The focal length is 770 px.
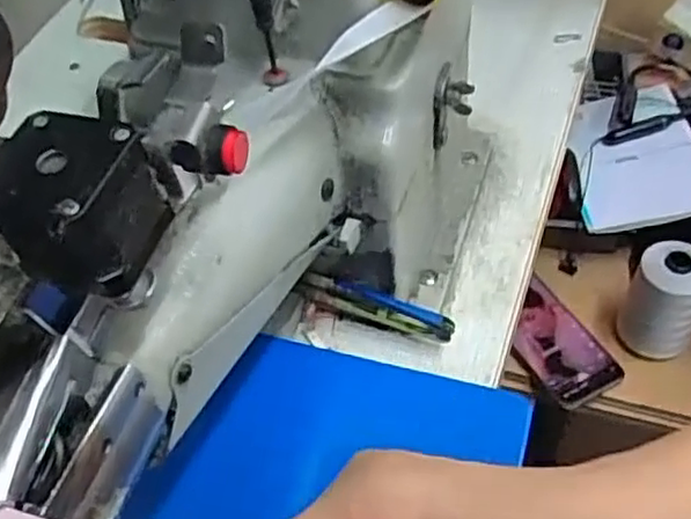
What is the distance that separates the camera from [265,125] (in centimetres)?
38.7

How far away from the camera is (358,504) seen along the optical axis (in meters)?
0.237

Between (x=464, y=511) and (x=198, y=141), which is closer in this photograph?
(x=464, y=511)

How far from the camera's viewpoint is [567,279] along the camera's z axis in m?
0.829

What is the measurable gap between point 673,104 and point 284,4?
0.655 meters

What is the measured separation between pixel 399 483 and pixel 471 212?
1.131 ft

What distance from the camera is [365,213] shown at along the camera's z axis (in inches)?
17.17

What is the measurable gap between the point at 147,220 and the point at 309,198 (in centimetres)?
16.1

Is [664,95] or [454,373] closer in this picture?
[454,373]

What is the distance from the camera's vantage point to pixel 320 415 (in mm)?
475

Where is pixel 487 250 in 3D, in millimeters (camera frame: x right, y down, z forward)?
(102, -6, 549)

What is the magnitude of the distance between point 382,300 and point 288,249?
107mm

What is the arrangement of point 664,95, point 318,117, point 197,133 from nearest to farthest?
point 197,133
point 318,117
point 664,95

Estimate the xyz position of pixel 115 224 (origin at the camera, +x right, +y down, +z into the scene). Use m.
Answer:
(-0.071, -0.011, 0.240)

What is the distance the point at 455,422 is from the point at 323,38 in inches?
9.18

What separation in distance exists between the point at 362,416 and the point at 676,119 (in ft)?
1.969

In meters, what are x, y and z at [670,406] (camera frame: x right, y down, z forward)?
(0.308, 0.139, 0.722)

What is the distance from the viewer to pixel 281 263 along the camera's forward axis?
39.2 cm

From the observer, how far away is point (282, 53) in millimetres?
406

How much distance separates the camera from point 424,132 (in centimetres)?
48.1

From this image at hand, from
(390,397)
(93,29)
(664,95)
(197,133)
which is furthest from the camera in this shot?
(664,95)

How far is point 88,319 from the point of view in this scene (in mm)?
280
